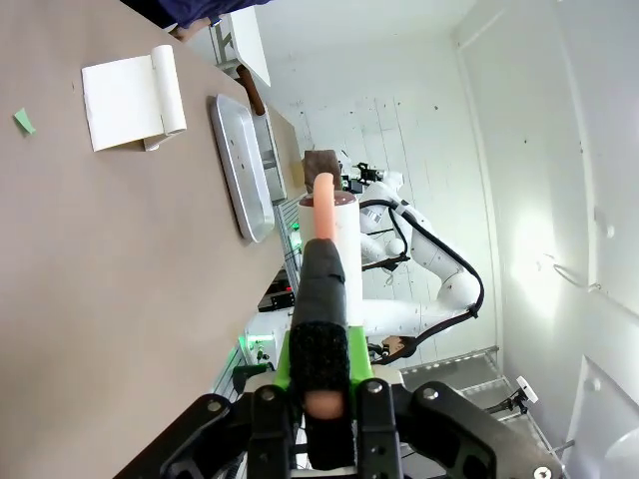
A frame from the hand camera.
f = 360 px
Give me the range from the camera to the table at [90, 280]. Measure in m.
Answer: 0.300 m.
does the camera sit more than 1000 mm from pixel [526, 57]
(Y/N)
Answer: Y.
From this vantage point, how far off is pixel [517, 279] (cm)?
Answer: 339.8 cm.
